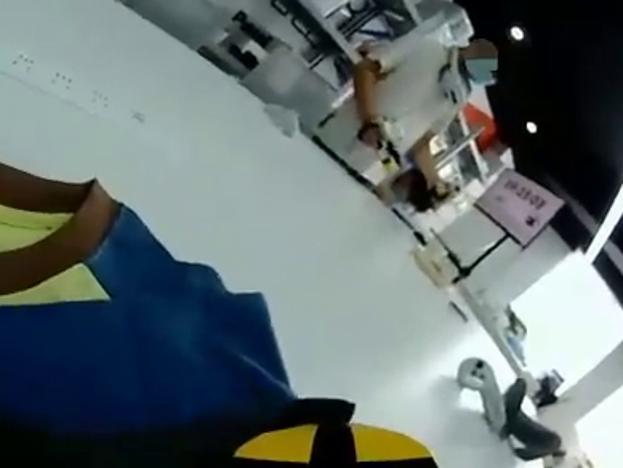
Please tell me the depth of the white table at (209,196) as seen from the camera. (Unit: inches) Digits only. 10.6
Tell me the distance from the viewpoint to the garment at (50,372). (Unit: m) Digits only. 0.080
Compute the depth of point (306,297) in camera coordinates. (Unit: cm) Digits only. 27.7
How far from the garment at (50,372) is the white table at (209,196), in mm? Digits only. 204
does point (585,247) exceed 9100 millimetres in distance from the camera no
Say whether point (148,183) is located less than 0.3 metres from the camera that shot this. yes
